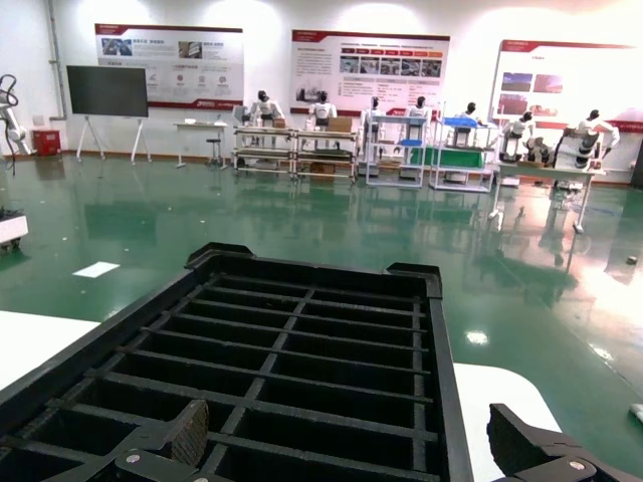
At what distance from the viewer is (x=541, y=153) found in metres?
4.321

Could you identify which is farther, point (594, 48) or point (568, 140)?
point (594, 48)

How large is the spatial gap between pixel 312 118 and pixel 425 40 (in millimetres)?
2108

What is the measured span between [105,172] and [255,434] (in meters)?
6.508

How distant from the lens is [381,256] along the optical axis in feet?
10.142

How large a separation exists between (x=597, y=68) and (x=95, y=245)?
6765mm

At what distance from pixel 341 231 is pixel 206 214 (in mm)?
1390

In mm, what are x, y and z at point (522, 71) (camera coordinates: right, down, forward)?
(2944, -2541, 5763)

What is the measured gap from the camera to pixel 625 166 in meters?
5.968

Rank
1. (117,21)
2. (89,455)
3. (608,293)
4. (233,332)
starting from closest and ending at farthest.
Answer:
1. (89,455)
2. (233,332)
3. (608,293)
4. (117,21)

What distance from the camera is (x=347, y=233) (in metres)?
3.627

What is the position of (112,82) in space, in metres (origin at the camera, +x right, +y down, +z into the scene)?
(-3.335, -2.536, 6.146)

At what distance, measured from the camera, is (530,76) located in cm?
575.7

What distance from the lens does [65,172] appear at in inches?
221.90

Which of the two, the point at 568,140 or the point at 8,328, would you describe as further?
the point at 568,140

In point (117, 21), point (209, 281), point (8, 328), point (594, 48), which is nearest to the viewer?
point (209, 281)

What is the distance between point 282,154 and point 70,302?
14.114ft

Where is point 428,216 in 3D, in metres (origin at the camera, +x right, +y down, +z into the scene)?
(1.178, -0.306, 4.430)

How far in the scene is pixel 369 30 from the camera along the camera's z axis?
20.125 feet

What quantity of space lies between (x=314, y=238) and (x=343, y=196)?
1820 mm

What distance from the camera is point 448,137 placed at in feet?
19.122

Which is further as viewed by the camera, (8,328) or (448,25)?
(448,25)

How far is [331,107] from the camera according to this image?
6.253 metres
